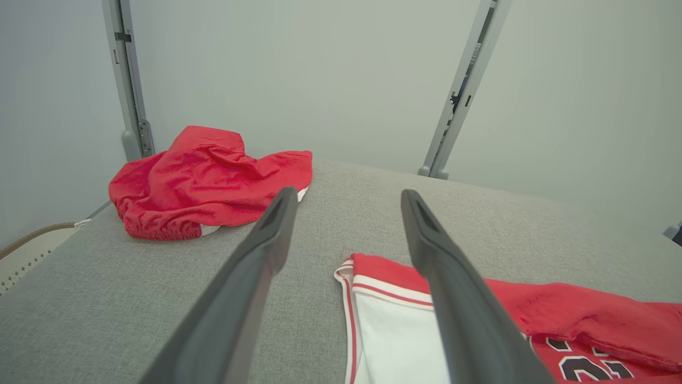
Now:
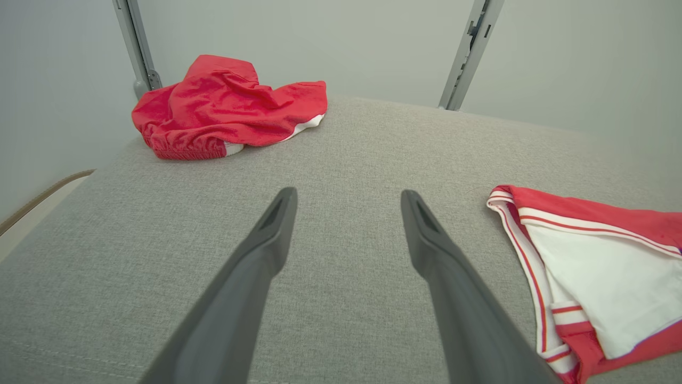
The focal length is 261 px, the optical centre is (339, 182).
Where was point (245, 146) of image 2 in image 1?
[222, 226]
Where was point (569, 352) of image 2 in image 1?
out of view
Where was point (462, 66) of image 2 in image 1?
[444, 132]
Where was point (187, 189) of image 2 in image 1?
[154, 278]
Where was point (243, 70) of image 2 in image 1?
[229, 142]
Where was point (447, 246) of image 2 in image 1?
on the gripper
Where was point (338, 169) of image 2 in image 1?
[317, 254]
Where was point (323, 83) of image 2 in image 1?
[309, 153]
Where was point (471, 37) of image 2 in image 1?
[453, 105]
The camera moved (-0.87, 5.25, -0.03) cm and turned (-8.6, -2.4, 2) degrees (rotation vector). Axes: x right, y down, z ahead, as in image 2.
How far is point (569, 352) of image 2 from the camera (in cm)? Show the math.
In image 1: out of view, so can't triangulate
Depth ~ 19.0 cm
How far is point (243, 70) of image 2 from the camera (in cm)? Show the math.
In image 1: (229, 142)
Lens distortion: small
With the camera's turn undone = (229, 142) rotated by (8.6, 2.4, -2) degrees = (236, 106)
Parallax in y = 106 - 70 = 36 px
Pixels from centre = 106 - 182 = -76 px
Depth = (focal length * move down - pixels from centre * move ahead) / parallax = (261 * 5.25 - (-76) * (-0.03)) / 36 = (1370.25 - 2.28) / 36 = 1367.97 / 36 = 38.0 cm
